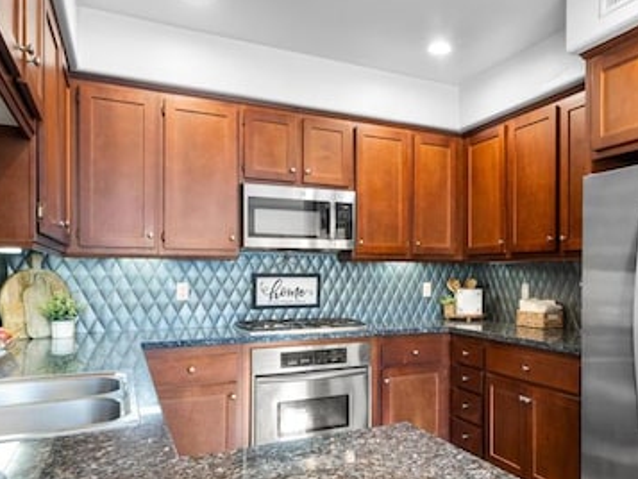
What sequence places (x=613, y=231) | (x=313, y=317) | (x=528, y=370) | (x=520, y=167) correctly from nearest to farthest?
(x=613, y=231)
(x=528, y=370)
(x=520, y=167)
(x=313, y=317)

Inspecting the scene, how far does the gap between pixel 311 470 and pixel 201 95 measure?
2.79 m

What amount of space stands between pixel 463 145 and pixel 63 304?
2.68 meters

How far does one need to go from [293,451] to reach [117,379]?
3.78 feet

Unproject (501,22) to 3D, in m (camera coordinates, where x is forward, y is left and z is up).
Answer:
(2.91, -0.99, 1.16)

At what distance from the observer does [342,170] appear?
365 cm

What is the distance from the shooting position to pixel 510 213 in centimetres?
334

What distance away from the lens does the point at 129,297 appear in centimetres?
351

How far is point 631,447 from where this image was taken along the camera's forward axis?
6.44ft

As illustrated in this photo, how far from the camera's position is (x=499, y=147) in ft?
11.5

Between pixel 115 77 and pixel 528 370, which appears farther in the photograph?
pixel 115 77

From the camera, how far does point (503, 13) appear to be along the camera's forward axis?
2.81 m

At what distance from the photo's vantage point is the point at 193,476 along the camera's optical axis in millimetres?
1026

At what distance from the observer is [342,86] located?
12.0ft

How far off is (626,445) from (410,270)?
227cm

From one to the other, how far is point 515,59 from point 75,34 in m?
2.39

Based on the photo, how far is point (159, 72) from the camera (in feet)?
10.9

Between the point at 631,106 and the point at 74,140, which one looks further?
the point at 74,140

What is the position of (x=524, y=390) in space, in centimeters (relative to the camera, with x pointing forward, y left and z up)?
(276, -110, -81)

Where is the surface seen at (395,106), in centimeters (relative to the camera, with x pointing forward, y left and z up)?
(378, -54, 90)

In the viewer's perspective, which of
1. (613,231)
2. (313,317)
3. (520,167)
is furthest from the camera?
(313,317)

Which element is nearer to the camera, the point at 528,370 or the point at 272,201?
the point at 528,370

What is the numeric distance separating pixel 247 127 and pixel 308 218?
2.11 feet
